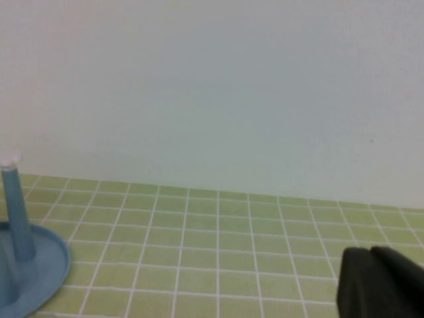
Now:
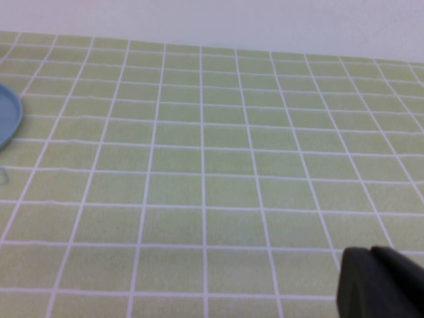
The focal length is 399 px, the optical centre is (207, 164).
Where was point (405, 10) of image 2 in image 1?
[393, 167]
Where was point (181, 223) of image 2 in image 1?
out of view
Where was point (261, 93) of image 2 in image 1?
[269, 239]
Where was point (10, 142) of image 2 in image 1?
[60, 289]
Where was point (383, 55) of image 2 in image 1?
[377, 201]
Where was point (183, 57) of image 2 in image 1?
[203, 201]
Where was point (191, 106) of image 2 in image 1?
[209, 252]
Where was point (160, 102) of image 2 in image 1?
[183, 247]
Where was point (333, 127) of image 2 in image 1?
[332, 276]
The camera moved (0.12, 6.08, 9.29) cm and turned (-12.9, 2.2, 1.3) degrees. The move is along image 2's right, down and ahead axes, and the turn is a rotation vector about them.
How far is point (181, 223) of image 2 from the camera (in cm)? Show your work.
Same point in image 1: out of view, so can't triangulate
Depth by eye: about 31.9 cm
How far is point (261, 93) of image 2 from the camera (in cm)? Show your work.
Same point in image 1: (269, 239)
Lens distortion: small
Corrected for the turn = (269, 239) rotated by (12.9, -2.2, -1.3) degrees = (253, 147)
Parallax in y = 147 - 93 = 54 px
Pixels from centre = 147 - 164 = -17 px
Depth = (focal length * move down - pixels from centre * move ahead) / parallax = (399 * 6.08 - (-17) * 9.29) / 54 = (2425.92 - (-157.93)) / 54 = 2583.85 / 54 = 47.8 cm
